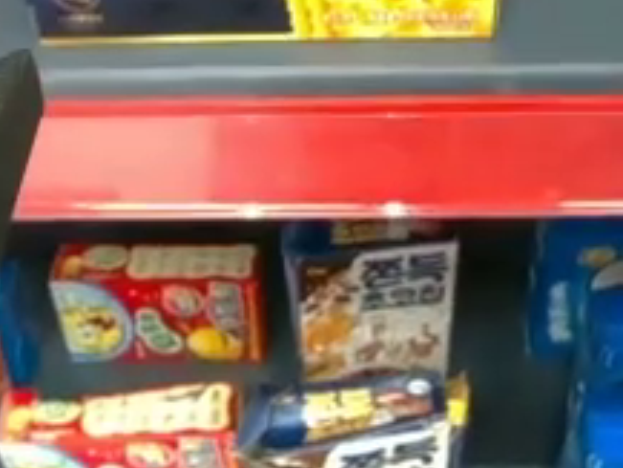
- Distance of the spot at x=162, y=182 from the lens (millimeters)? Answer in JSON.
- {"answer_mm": 324}
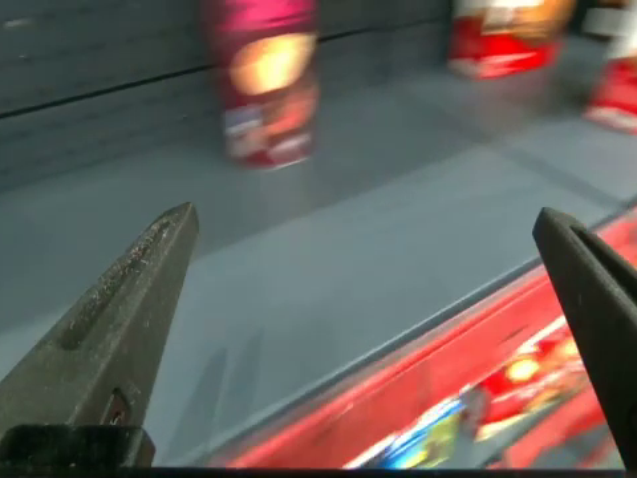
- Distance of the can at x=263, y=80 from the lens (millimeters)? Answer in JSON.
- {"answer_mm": 305}
